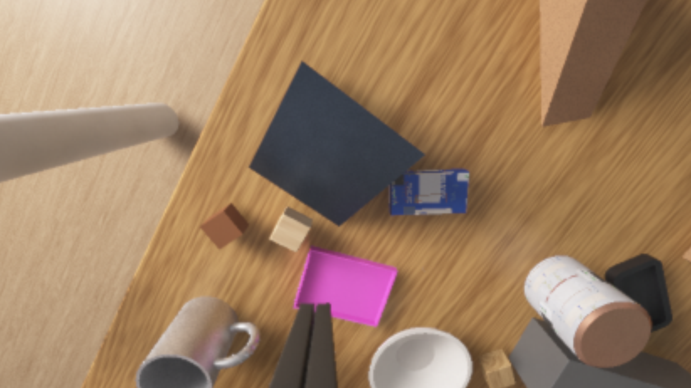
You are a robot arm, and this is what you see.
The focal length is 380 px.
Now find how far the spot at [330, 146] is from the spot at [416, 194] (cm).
11.2 centimeters

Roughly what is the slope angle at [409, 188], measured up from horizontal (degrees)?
0 degrees

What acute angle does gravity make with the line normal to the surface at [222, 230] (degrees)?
0 degrees

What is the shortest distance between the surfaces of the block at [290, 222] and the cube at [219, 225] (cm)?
2.7 centimeters

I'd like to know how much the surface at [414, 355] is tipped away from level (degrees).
0 degrees

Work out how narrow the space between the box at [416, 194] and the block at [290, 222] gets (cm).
8.3 centimeters

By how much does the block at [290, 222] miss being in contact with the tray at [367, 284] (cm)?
1.3 centimeters

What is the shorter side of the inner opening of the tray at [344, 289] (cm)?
7.2 centimeters

